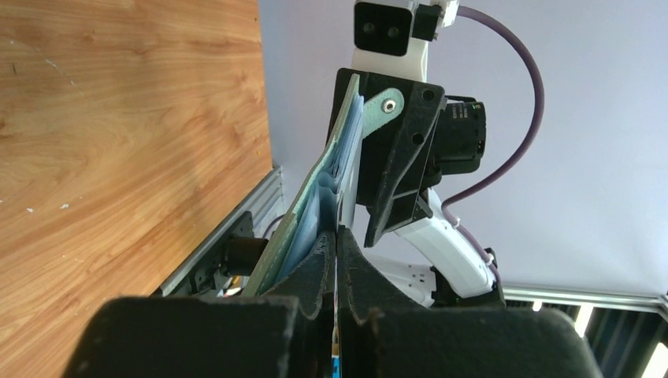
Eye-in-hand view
Q1. What's the camera depth reading for the surface at (54,346)? (Unit: centimetres) Format: JSON
A1. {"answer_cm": 26.8}

Q2. The surface at (321,113) vs the surface at (200,150): is the first one farther from the camera? Format: JSON
A2. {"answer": true}

Q3. Can you tell how far the surface at (386,286) is from the camera? (Unit: centimetres) Format: JSON
A3. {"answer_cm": 8.4}

Q4. the surface at (102,268) vs the surface at (228,282), which is further away
Format: JSON
A4. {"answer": "surface at (228,282)"}

Q5. Tell me the distance between the camera and the surface at (173,205). (Unit: centimetres) Format: JSON
A5. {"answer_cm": 41.0}

Q6. How far is the surface at (321,113) from the surface at (386,286)? (Unit: centimetres) Format: JSON
A6. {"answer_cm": 68.6}

